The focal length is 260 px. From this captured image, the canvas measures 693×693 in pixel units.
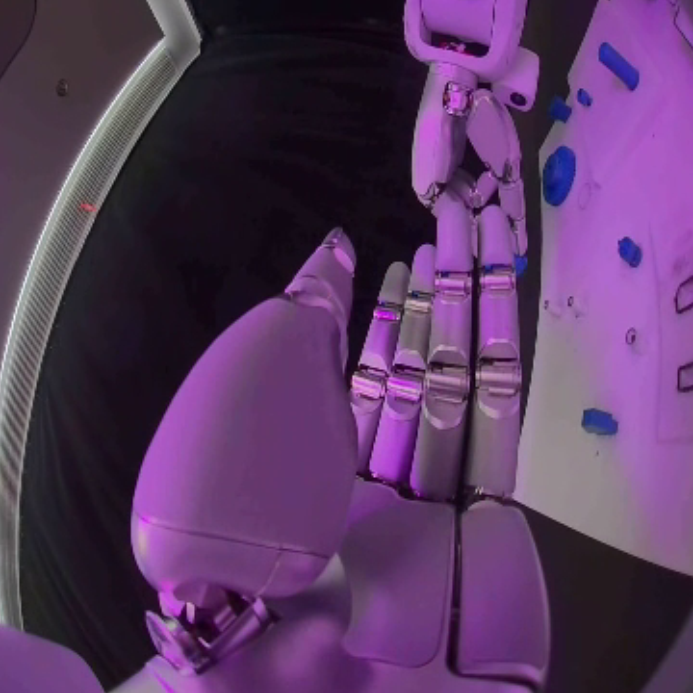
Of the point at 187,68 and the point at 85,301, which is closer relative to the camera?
the point at 85,301

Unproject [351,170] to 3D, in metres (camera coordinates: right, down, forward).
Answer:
(0.021, -0.409, 0.687)

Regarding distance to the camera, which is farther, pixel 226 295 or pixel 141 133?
pixel 141 133

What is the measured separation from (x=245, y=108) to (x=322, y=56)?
0.394 m

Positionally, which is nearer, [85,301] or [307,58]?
[85,301]

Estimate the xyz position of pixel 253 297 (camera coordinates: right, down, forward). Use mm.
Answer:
(-237, -99, 625)

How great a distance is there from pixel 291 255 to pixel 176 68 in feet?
4.196

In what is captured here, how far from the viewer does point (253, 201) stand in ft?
2.243

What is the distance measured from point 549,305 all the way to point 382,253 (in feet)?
1.458

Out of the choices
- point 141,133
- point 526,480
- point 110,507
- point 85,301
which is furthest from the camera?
point 141,133

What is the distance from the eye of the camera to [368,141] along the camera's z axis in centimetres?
70.8

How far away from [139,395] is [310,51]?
1284 millimetres

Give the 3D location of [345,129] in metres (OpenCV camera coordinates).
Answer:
(0.009, -0.558, 0.723)

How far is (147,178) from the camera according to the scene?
0.748m

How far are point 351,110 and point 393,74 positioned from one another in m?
0.261

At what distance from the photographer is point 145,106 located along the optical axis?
0.799 m

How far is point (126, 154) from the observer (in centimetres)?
79.4

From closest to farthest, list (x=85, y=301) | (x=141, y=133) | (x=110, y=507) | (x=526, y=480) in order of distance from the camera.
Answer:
(x=526, y=480)
(x=110, y=507)
(x=85, y=301)
(x=141, y=133)

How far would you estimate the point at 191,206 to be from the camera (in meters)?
0.695

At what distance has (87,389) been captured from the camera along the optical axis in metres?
0.587

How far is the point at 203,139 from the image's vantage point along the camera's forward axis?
0.763 metres

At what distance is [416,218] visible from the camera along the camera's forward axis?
2.119 feet

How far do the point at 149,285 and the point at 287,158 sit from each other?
54.7 cm
